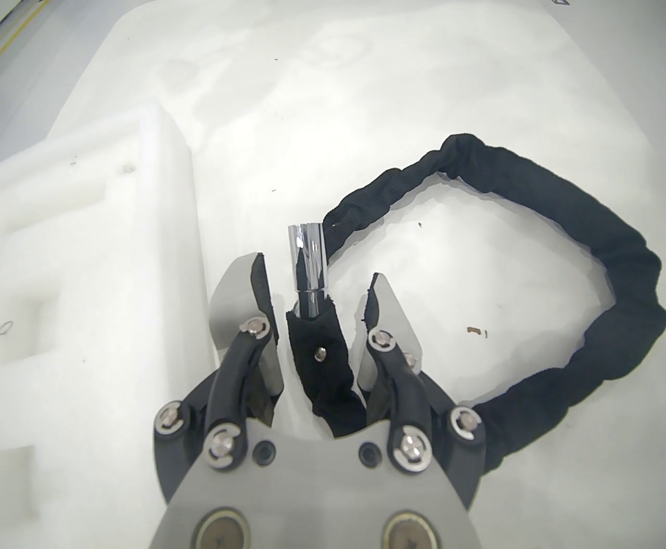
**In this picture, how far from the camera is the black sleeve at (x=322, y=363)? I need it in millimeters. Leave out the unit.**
118

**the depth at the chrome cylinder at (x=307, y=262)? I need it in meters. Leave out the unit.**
0.121

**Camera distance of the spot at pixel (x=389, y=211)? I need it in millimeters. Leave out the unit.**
179

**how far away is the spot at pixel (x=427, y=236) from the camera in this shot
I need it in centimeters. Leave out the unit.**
17.1

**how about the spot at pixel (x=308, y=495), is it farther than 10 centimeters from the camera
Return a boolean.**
false

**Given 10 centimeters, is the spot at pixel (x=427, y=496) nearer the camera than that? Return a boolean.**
true

